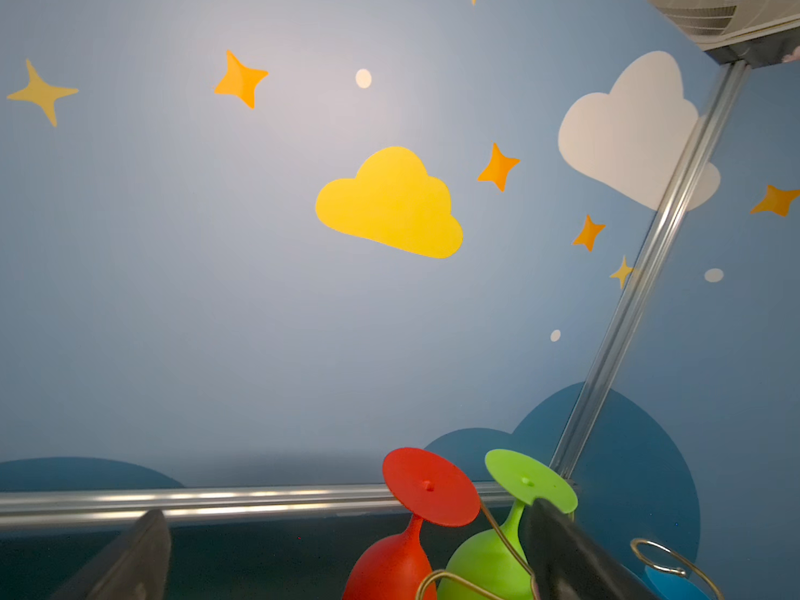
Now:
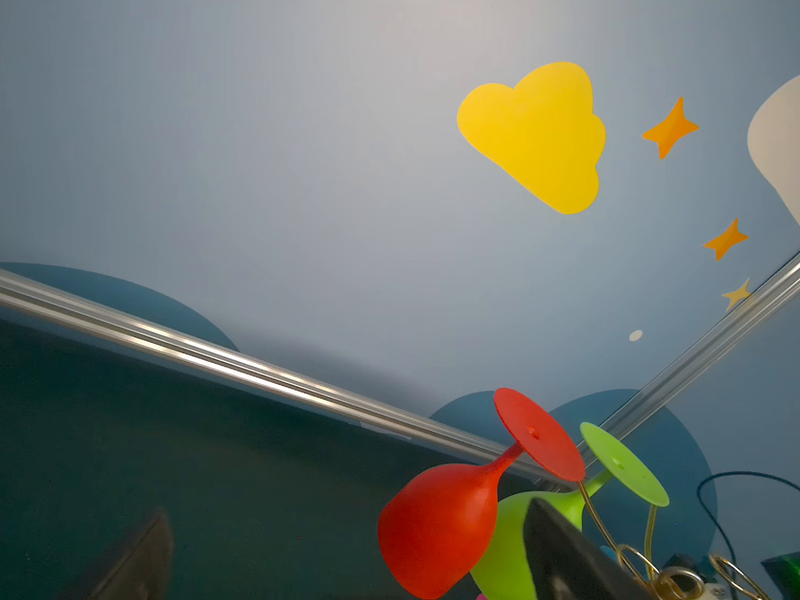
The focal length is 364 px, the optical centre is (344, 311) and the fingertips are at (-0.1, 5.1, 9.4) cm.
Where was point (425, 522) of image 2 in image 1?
out of view
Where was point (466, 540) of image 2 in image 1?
out of view
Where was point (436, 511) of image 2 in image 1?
[374, 596]
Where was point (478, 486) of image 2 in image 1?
[403, 557]
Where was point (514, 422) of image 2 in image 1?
[403, 483]
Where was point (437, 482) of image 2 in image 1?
[370, 566]
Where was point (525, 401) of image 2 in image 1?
[419, 455]
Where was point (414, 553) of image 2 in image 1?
out of view
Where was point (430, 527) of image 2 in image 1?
out of view
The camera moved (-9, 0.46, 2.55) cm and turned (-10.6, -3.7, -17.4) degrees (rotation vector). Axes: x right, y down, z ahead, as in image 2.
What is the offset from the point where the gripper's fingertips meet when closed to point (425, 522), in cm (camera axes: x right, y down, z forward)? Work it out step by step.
In image 1: out of view, so can't triangulate
Depth by eye ≈ 28.8 cm
Right of the camera ≈ 6.4 cm
Down from the camera ≈ 15.5 cm
Offset = (right, down, depth) − fingertips = (6.4, 15.5, 28.8) − (-0.1, 5.1, 9.4) = (6.5, 10.4, 19.4) cm
Is that point where the fingertips would close? no
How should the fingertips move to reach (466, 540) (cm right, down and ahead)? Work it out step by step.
In image 1: out of view, so can't triangulate
Depth by eye ≈ 27.7 cm
Right of the camera ≈ 9.3 cm
Down from the camera ≈ 16.1 cm
Offset = (right, down, depth) − fingertips = (9.3, 16.1, 27.7) − (-0.1, 5.1, 9.4) = (9.4, 11.0, 18.3) cm
Is that point where the fingertips would close? no
